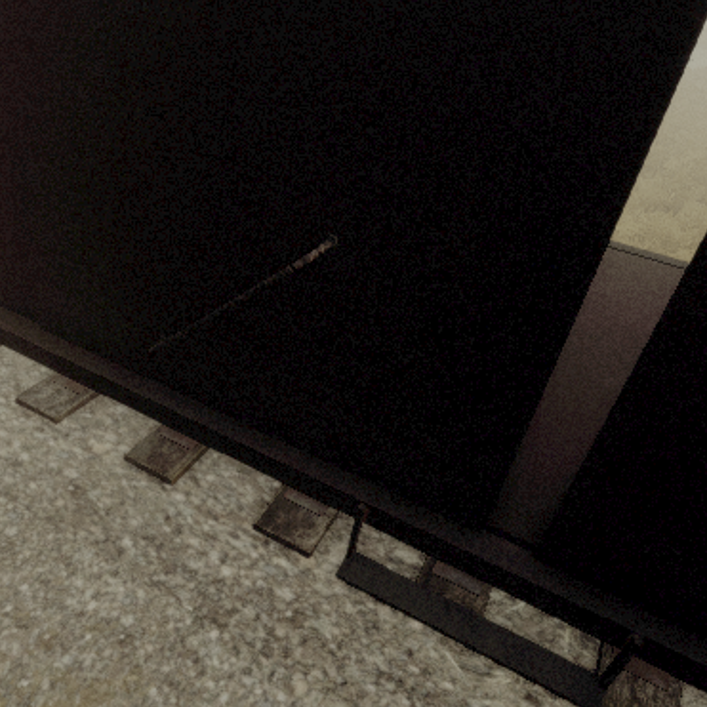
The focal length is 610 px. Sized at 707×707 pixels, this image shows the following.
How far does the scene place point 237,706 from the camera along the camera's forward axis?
3.11 metres

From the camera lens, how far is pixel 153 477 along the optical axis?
401cm

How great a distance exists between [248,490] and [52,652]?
4.75 ft

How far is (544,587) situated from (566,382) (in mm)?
1395

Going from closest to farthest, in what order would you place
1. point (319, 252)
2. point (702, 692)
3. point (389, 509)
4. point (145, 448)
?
1. point (319, 252)
2. point (389, 509)
3. point (702, 692)
4. point (145, 448)

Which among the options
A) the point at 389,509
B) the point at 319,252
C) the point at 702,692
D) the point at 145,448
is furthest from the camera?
the point at 145,448

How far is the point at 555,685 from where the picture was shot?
2.38 meters

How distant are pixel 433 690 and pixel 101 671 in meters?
1.74

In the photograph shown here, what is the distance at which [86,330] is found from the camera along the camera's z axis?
2.94m

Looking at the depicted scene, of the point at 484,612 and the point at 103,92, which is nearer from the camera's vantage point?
the point at 103,92

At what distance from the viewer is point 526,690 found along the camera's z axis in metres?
3.30

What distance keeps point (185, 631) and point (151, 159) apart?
2.56 metres

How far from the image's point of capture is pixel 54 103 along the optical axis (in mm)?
2317

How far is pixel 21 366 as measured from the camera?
184 inches

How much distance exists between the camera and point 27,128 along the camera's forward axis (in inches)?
96.1

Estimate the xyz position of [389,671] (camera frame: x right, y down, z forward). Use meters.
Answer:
(0.18, 1.71, 3.30)

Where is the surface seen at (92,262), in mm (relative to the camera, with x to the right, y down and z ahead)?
(-1188, -413, 2674)

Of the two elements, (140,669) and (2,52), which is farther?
(140,669)

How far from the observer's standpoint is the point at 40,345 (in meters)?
2.99

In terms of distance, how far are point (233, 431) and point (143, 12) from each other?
1669 mm

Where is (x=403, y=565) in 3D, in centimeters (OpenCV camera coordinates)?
(29, 130, 379)

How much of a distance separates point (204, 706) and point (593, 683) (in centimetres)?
188

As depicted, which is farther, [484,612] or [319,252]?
[484,612]
